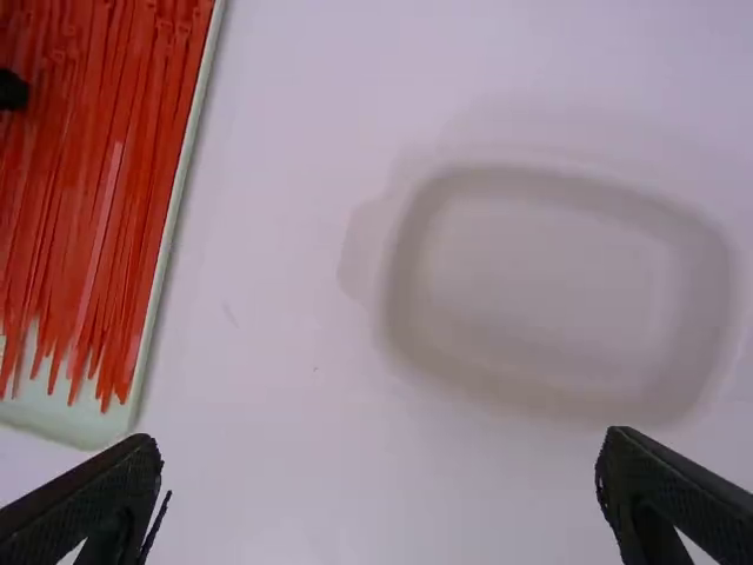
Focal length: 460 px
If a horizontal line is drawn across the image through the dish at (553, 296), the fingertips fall below it.
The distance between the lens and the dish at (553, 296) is 286 millimeters.
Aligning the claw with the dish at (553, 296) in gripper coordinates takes 108 millimeters to the right and 57 millimeters down.
